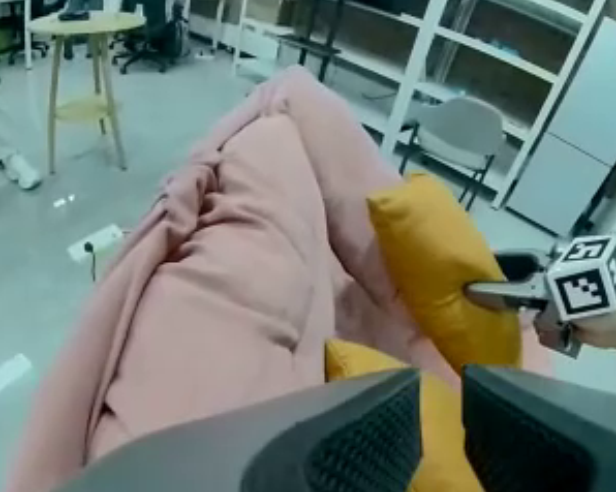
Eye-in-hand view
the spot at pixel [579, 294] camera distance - 0.24 m
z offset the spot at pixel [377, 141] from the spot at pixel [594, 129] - 1.19 m
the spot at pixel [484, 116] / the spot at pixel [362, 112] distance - 1.42 m
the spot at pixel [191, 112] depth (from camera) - 2.33 m
